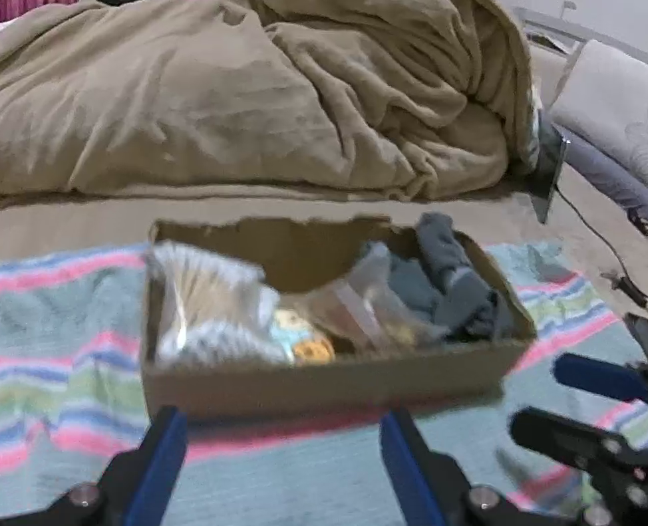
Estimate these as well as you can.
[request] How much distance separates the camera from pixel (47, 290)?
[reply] approx. 0.273 meters
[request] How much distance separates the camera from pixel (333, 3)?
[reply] approx. 0.482 meters
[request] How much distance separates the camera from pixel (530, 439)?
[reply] approx. 0.144 meters
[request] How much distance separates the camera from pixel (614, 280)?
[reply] approx. 0.577 meters
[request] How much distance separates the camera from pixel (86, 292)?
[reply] approx. 0.281 meters
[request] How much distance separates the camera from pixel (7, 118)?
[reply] approx. 0.353 meters
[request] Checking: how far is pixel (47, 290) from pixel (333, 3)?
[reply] approx. 0.494 meters
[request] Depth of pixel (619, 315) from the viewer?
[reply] approx. 0.494 meters
